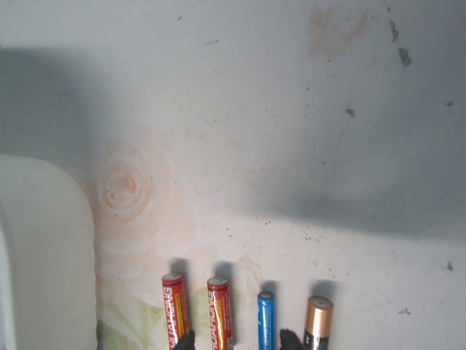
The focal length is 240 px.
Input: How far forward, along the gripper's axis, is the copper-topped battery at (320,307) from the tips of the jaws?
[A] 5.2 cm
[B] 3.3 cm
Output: [B] 3.3 cm
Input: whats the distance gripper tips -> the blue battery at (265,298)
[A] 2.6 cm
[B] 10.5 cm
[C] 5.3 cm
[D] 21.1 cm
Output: [C] 5.3 cm
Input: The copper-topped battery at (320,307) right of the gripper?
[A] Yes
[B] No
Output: [A] Yes
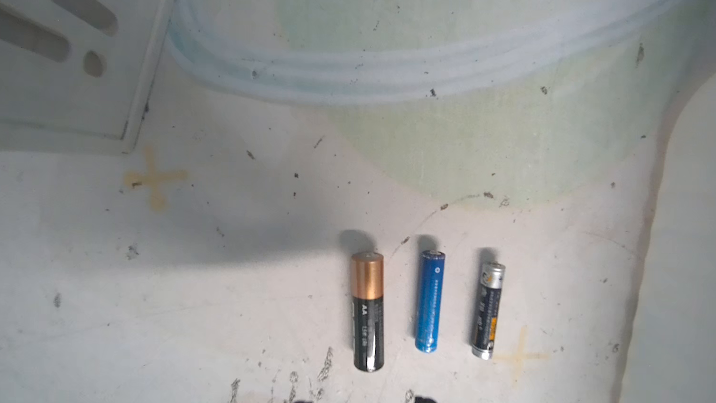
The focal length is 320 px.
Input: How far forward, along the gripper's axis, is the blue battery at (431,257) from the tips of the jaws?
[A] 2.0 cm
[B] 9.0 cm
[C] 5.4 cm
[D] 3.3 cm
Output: [C] 5.4 cm
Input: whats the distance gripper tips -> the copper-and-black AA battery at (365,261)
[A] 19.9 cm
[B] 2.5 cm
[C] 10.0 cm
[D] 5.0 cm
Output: [D] 5.0 cm
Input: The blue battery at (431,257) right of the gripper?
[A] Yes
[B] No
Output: [A] Yes
